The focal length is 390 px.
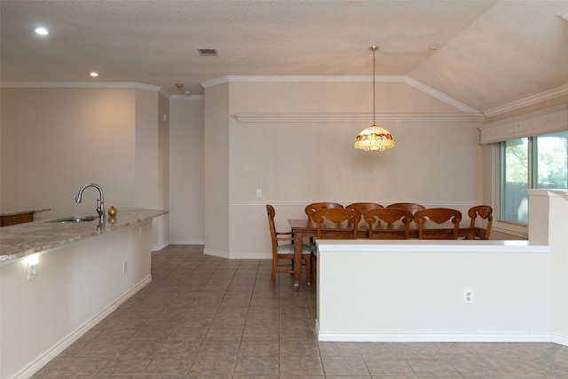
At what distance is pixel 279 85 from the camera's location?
5961 mm

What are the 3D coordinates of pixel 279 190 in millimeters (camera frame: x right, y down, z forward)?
(-75, 14, 5996)

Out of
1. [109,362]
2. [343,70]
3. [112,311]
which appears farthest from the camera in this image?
[343,70]

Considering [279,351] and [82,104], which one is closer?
[279,351]

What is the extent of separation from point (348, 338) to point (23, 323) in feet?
6.91

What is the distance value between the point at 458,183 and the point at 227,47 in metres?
3.91

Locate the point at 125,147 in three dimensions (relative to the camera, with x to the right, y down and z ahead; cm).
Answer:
(-255, -67, 632)

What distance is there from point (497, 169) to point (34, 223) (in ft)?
18.7

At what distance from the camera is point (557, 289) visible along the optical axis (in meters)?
2.84

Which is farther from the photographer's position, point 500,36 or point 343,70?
point 343,70

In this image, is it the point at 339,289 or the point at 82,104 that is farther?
the point at 82,104

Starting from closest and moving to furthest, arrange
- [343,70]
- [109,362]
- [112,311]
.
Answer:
[109,362]
[112,311]
[343,70]

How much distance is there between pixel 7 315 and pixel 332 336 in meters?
2.05

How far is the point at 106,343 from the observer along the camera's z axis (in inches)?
112

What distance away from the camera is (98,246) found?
11.0 feet

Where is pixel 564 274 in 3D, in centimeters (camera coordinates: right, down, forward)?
(202, 61, 282)

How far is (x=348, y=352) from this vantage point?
2.67 m

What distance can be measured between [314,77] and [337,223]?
2779mm

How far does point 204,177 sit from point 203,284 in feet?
8.29

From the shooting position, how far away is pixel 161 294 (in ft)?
13.4

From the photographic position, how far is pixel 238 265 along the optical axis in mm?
5504

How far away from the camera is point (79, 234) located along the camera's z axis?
2.65 m

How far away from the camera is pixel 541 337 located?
2.85 m
